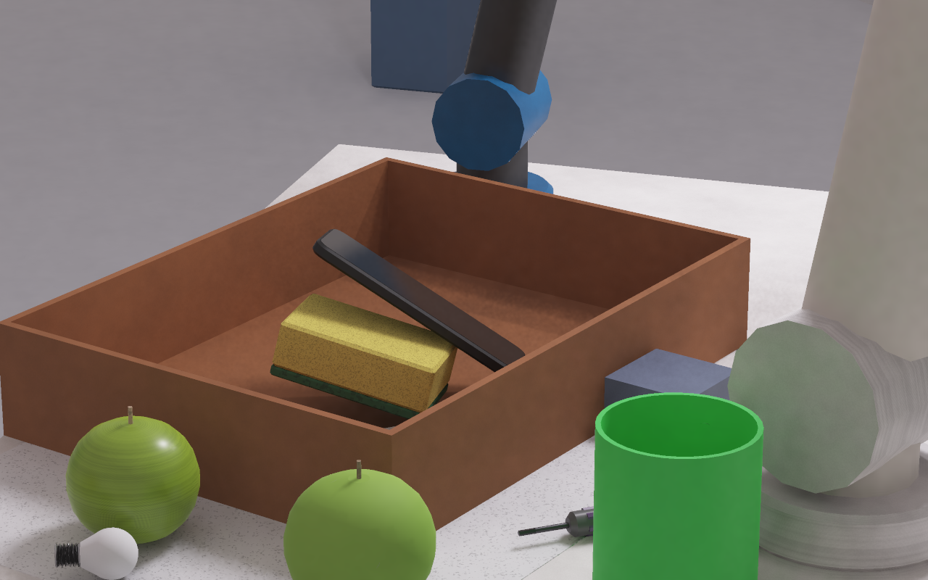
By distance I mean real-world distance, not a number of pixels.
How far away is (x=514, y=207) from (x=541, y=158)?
91.93 inches

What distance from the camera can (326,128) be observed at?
4497 mm

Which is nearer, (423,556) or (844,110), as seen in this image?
(423,556)

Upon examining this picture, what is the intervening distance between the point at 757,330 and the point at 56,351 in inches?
16.98

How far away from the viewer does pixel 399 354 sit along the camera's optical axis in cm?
178.1

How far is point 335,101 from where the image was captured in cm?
463.3

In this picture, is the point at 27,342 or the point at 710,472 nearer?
the point at 710,472

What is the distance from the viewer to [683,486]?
1.54 metres

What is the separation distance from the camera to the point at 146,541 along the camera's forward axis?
1.65 m

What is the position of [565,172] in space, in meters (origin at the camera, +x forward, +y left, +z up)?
(2.299, -0.080, 0.093)

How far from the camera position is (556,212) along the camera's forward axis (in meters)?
2.01

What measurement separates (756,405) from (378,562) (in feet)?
0.81

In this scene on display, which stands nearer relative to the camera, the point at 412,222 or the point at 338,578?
the point at 338,578

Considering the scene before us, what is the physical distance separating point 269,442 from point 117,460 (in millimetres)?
96

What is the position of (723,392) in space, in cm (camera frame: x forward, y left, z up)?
(180.4, -16.0, -6.3)

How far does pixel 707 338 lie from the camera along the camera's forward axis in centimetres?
190.9

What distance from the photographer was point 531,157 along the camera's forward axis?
4363 mm
